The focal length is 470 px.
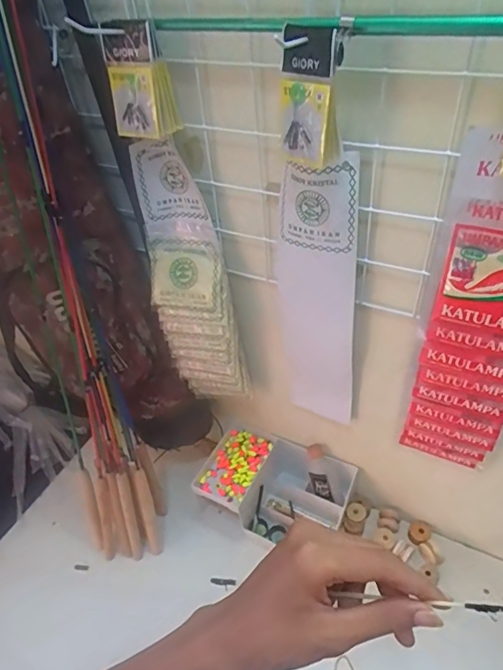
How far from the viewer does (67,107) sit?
489 mm

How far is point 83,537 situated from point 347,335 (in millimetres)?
584

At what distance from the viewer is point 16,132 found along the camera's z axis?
46.3 cm

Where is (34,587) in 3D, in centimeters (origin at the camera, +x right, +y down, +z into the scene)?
(-34.9, 40.6, 75.4)

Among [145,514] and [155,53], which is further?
[145,514]

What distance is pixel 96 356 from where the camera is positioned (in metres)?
0.62

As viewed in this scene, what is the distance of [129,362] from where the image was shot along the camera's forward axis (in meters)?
0.65

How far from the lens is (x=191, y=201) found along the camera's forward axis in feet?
1.78

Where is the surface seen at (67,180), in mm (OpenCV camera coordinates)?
(-198, -167, 505)

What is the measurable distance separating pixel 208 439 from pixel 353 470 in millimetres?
274

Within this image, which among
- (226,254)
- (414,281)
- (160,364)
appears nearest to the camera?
(414,281)

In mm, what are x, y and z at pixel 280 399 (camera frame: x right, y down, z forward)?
(46, 102, 740)

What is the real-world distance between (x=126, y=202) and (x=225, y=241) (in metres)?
0.16

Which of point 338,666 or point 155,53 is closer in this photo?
point 155,53

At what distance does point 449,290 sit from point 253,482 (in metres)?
0.45

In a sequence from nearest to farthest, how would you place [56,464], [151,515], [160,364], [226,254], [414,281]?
[414,281] < [226,254] < [160,364] < [151,515] < [56,464]

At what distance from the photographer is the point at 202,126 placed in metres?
0.48

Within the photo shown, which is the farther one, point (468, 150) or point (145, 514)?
point (145, 514)

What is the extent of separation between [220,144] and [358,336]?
0.27m

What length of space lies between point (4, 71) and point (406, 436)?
0.61m

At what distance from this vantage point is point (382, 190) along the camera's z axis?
436 millimetres

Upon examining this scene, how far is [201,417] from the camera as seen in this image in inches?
30.92

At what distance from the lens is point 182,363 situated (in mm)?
672
